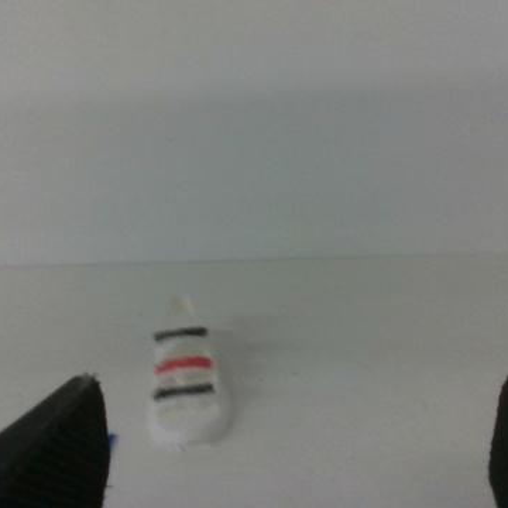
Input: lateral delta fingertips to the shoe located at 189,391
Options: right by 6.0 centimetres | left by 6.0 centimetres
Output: left by 6.0 centimetres
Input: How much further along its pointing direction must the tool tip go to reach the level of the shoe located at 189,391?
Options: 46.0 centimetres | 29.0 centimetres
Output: 29.0 centimetres
